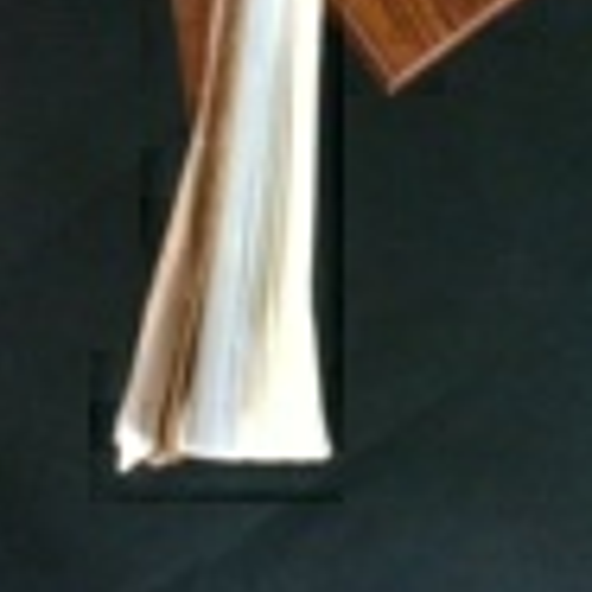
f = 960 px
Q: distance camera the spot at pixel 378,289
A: approx. 55.2 centimetres
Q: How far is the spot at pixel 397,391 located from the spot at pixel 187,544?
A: approx. 16.9 centimetres
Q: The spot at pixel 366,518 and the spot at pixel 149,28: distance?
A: approx. 31.3 centimetres
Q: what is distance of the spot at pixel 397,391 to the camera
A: approx. 55.6 centimetres
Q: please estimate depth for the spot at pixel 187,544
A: approx. 60.1 centimetres
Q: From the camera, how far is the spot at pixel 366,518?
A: approx. 57.1 centimetres
